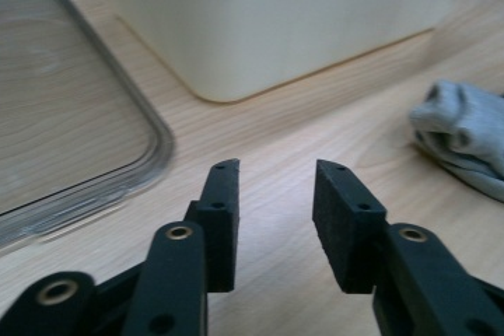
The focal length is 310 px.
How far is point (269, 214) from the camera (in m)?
0.147
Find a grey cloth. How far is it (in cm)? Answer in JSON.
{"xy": [471, 125], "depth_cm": 14.7}
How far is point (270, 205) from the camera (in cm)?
15.1
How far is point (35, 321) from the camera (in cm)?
4.8
